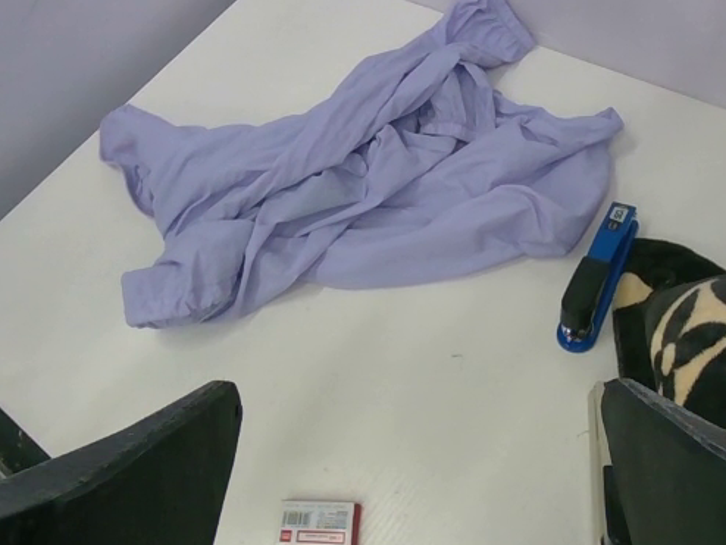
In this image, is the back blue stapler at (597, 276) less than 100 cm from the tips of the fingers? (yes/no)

Yes.

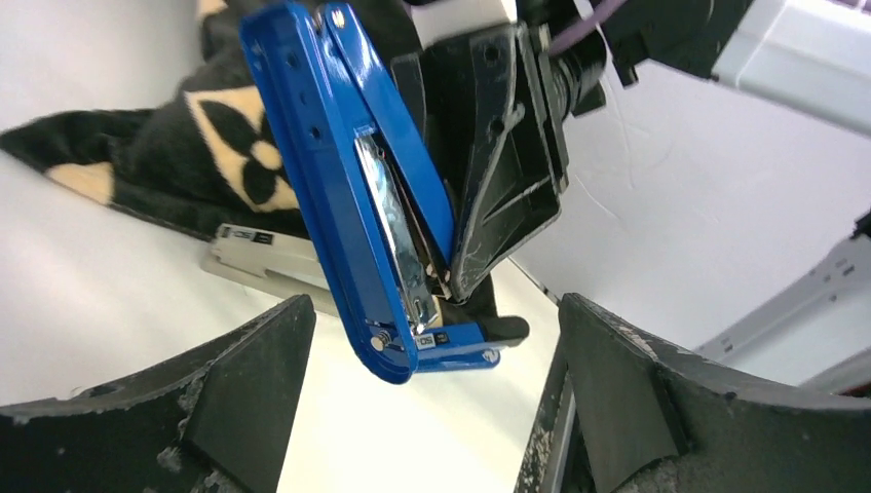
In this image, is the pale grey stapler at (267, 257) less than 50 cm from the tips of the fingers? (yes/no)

Yes.

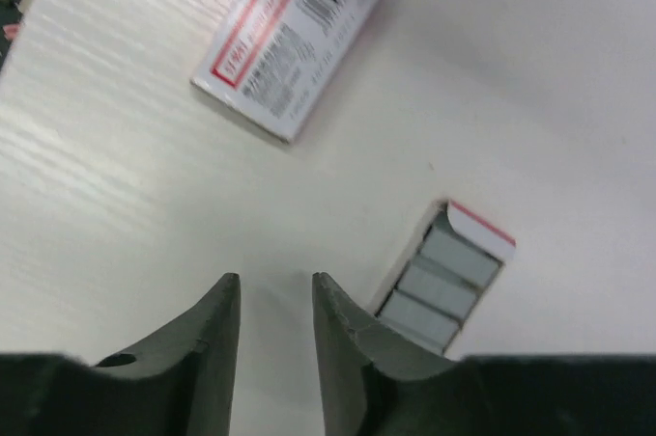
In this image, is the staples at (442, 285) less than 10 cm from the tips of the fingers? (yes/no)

Yes.

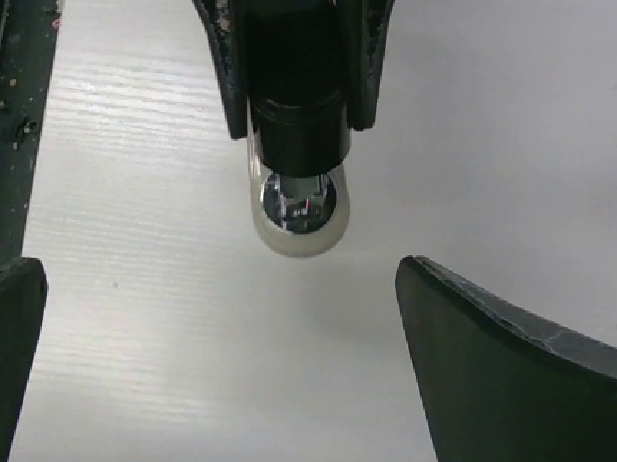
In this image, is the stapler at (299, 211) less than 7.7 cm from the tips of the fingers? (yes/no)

Yes.

